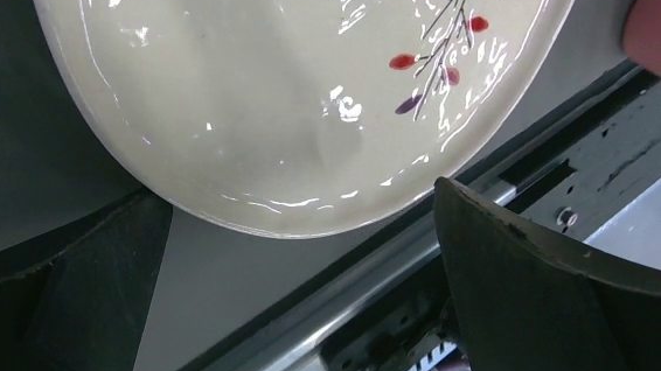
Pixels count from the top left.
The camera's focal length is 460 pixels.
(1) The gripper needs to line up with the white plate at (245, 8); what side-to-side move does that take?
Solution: 1.5 centimeters to the left
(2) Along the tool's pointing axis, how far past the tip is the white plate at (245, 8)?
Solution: 2.5 centimeters
